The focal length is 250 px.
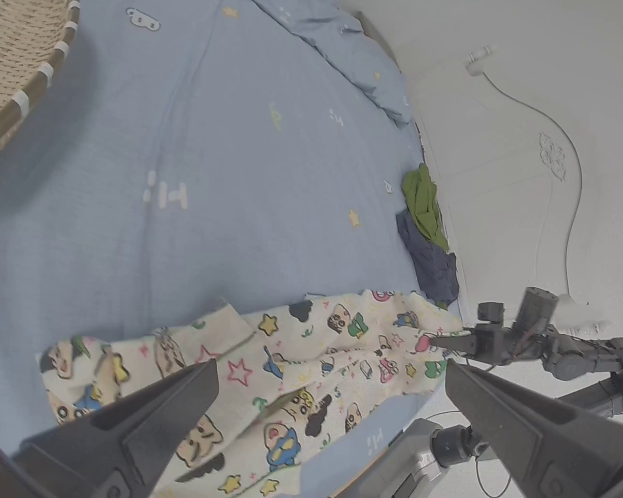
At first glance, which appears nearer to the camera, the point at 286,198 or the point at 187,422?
the point at 187,422

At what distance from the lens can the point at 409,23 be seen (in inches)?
49.39

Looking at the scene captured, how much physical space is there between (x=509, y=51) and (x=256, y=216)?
1533 millimetres

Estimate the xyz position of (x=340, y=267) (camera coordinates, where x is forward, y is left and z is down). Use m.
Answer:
(0.399, -0.046, 0.029)

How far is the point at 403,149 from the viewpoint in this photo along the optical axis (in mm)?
839

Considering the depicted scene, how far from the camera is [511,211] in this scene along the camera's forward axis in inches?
32.73

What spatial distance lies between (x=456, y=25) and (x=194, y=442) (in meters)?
2.000

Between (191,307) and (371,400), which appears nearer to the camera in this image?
(191,307)

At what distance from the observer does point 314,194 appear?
396 millimetres

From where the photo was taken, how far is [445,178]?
3.434 feet

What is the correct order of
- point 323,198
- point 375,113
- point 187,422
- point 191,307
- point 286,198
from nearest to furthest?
point 187,422, point 191,307, point 286,198, point 323,198, point 375,113

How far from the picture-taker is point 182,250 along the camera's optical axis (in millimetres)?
224

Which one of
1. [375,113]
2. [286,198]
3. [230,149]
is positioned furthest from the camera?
[375,113]

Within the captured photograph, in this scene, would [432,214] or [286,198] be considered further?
[432,214]

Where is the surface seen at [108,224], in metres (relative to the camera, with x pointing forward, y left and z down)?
(0.177, 0.168, -0.020)

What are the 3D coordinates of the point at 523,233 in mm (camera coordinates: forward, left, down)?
(793, -830, -60)

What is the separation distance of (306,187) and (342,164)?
0.144 m

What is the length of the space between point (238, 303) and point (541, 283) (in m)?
1.061

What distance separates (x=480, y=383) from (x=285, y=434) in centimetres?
21.1

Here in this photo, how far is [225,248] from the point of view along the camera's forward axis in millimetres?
260

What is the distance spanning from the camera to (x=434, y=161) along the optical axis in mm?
1093

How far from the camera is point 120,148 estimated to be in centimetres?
19.2

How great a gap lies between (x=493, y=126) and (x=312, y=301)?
1175mm
